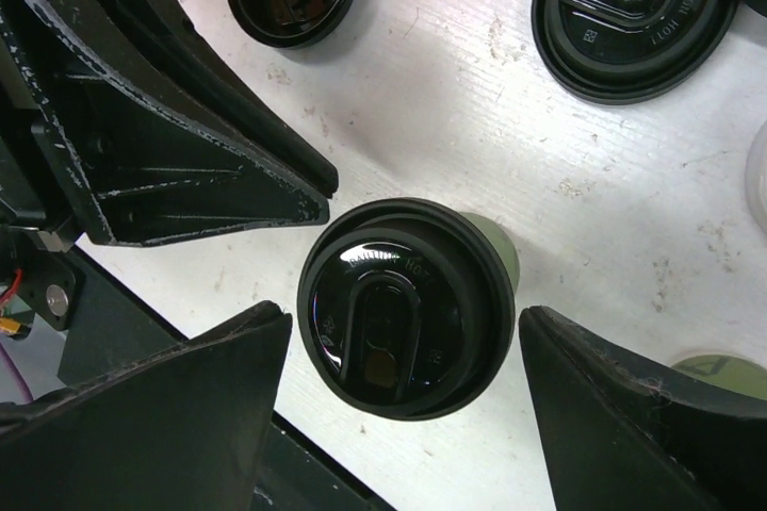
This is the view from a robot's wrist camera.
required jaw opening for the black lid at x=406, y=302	8.2 centimetres
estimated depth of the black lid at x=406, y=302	16.2 centimetres
